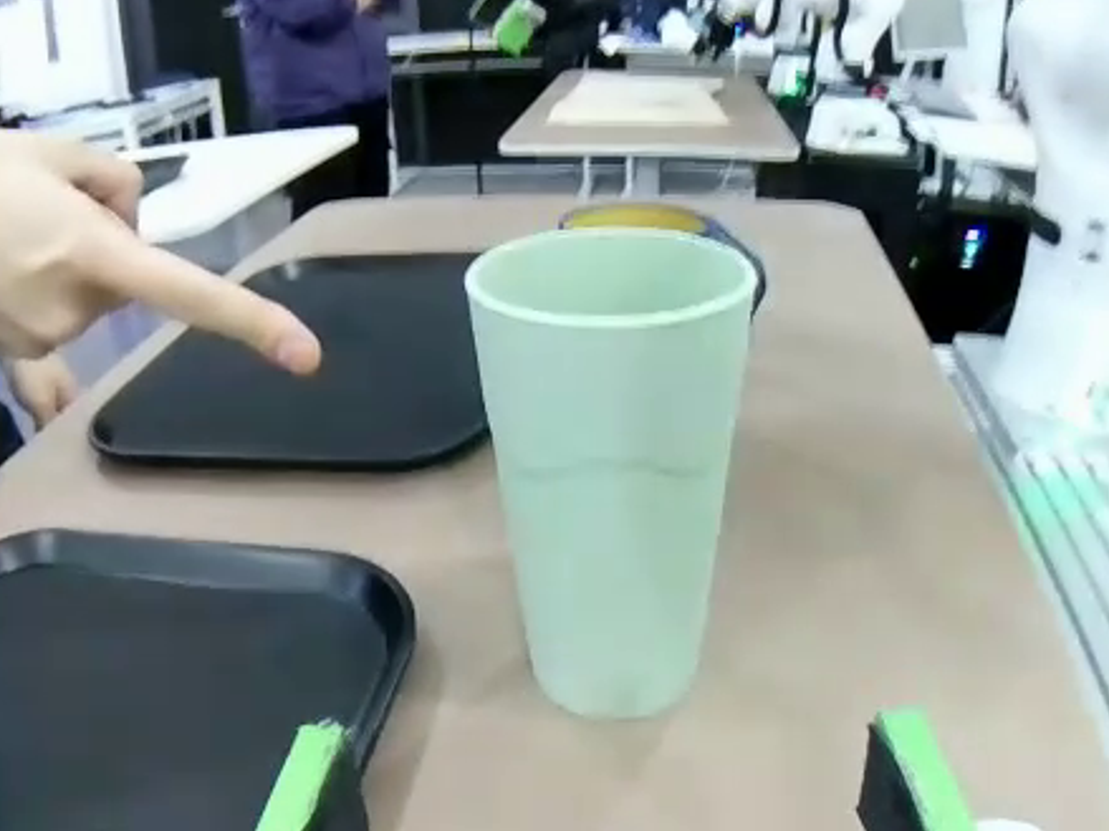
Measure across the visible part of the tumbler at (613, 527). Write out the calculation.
Physical span ~ 17.4 cm
Endpoints: (613, 228), (613, 718)
Apparent span = 718 - 228 = 490 px
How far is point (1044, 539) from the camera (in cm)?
66.6
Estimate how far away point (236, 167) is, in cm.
120.6
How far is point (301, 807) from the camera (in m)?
0.111
